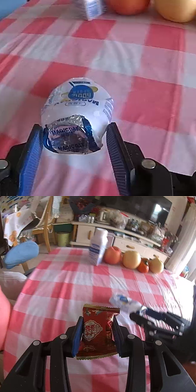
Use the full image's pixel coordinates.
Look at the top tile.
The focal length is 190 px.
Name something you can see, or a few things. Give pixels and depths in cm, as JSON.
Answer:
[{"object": "white wrapper", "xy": [78, 114], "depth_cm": 11.1}]

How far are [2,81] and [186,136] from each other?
0.23 metres

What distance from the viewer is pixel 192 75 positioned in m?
0.19

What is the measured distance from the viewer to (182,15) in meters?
0.23

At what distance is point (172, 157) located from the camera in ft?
0.47

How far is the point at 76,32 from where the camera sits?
0.28 meters

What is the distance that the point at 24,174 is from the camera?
0.07 m

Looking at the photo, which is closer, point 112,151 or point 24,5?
point 112,151

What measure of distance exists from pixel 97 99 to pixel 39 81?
0.403ft

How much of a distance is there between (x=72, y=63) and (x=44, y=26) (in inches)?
4.94

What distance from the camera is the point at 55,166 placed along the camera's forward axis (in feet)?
0.51

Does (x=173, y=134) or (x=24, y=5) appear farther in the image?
(x=24, y=5)

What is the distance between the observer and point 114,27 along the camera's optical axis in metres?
0.27

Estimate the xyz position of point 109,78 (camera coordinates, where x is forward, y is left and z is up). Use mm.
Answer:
(208, -13, 21)

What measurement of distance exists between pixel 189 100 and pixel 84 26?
198 mm

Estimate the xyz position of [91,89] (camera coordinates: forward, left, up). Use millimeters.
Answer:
(129, 4, 6)

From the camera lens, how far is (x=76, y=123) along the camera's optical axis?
105 mm

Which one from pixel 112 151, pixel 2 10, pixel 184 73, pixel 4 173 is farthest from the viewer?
pixel 2 10
